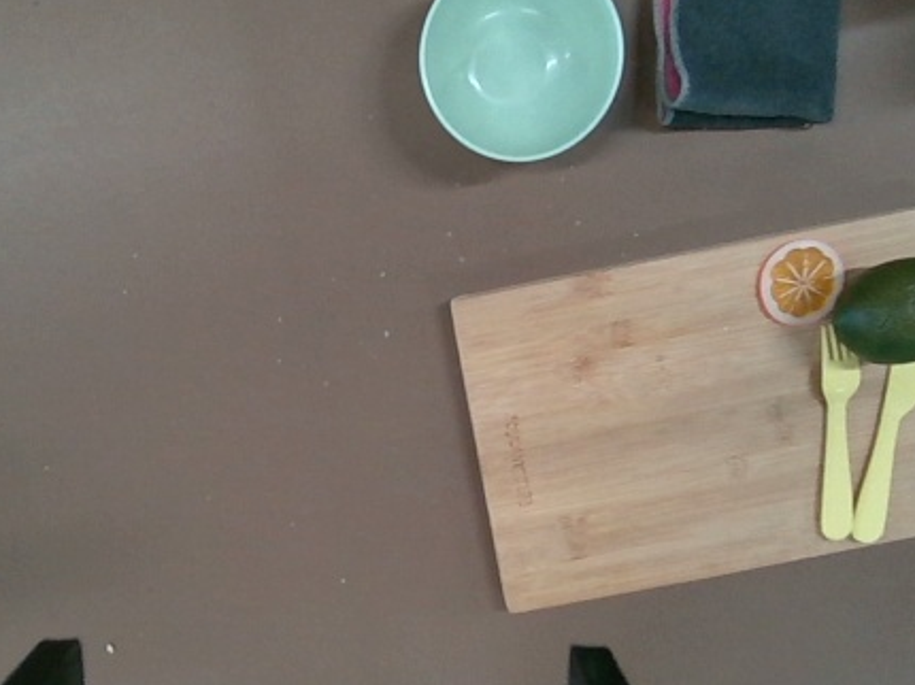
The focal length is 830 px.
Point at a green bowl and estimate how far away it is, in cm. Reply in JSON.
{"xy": [522, 52], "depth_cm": 51.5}
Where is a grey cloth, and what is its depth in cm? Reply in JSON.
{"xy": [747, 3], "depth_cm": 50.6}
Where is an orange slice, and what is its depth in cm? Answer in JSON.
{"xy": [803, 279], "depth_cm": 54.5}
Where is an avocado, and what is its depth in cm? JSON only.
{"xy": [907, 307], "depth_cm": 49.6}
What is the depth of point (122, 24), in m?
0.526
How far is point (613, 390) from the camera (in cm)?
56.8
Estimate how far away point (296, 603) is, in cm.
61.8
